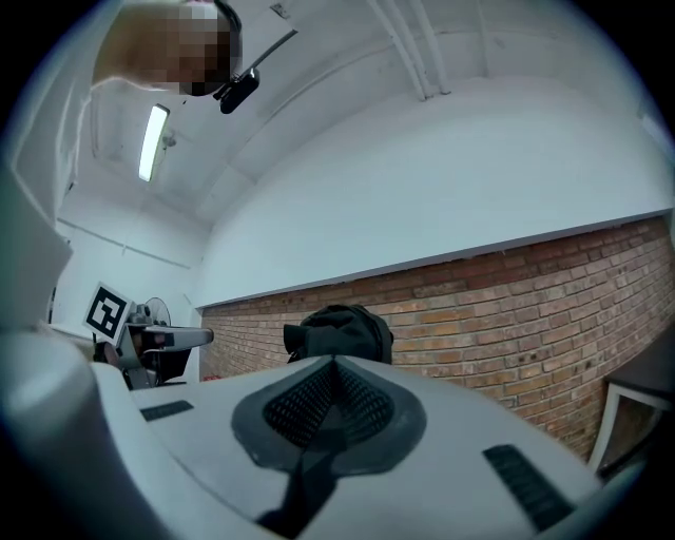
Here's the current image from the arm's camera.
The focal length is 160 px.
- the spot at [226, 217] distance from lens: 222cm
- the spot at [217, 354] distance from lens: 157cm
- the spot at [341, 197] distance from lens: 93cm
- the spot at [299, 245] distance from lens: 102cm
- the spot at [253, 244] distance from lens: 138cm
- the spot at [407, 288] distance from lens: 71cm
